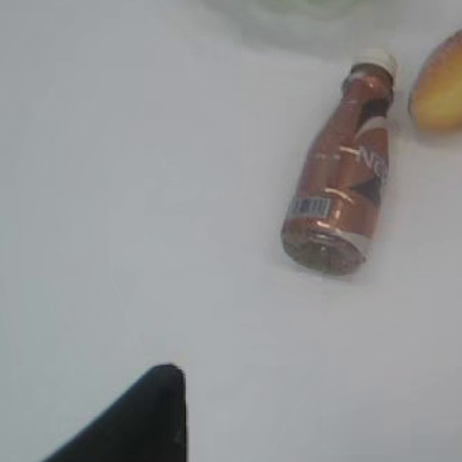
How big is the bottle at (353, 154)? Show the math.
Actual span: about 16.5 cm
Edge pixels: (315, 269), (387, 53)
Span in the image = sqrt((387 - 315)^2 + (269 - 53)^2) = 228 px
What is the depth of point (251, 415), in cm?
42.1
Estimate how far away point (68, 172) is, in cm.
50.6
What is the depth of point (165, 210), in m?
0.488
